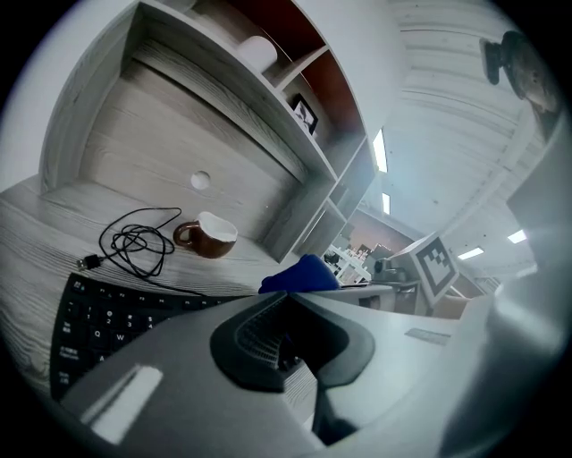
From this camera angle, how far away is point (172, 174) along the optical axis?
258mm

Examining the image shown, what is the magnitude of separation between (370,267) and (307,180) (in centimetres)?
228.2

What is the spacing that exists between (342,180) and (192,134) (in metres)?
0.665

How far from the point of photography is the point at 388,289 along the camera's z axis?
114 mm

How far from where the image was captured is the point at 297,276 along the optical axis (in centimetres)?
16.9

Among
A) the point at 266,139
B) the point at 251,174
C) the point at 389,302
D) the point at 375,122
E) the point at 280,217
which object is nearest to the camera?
the point at 389,302

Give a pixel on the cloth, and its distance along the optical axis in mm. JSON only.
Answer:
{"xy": [299, 275], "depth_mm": 170}

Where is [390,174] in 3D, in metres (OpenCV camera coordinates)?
(2.522, -1.269, 2.644)

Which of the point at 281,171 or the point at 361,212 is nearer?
the point at 281,171

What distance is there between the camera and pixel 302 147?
32.7 centimetres

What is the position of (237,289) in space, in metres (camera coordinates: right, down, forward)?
(-0.090, 0.116, 0.232)

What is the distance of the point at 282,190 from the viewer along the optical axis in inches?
18.75

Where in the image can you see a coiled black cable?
[134, 243]

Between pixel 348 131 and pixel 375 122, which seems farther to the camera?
pixel 375 122

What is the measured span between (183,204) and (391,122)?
2.816m

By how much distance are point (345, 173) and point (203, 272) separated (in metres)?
0.730

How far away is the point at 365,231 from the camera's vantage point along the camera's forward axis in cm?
493.7

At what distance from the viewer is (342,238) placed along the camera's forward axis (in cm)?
267.2

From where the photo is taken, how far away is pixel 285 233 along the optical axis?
1.573 ft

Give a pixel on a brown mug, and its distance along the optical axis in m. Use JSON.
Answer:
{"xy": [206, 237], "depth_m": 0.226}
